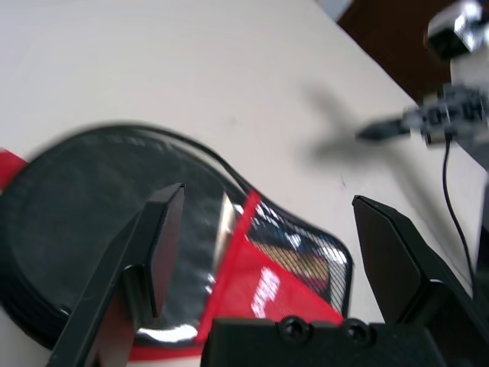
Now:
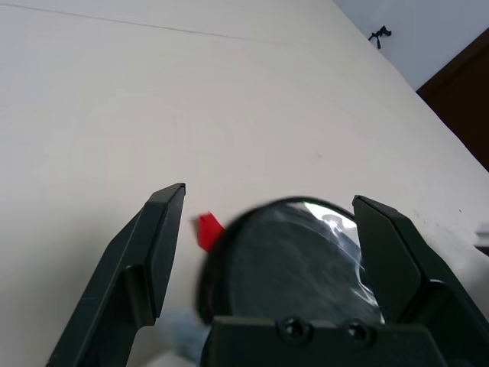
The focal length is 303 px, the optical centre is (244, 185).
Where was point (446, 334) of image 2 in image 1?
on the gripper
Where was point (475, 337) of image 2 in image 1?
on the gripper
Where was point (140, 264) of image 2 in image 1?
on the gripper
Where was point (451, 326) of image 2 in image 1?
on the gripper
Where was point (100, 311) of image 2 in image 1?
on the gripper
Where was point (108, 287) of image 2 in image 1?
on the gripper
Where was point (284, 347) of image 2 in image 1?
on the gripper
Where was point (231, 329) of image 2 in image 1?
on the gripper
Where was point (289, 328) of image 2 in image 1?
on the gripper
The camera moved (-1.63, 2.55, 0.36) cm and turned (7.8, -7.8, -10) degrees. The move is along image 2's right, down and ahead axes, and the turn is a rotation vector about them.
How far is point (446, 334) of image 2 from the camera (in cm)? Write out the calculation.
Match in image 1: it moves with the camera, so can't triangulate
Estimated depth ~ 7.6 cm
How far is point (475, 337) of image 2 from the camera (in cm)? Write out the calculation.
Match in image 1: it moves with the camera, so can't triangulate
Estimated depth ~ 6.9 cm
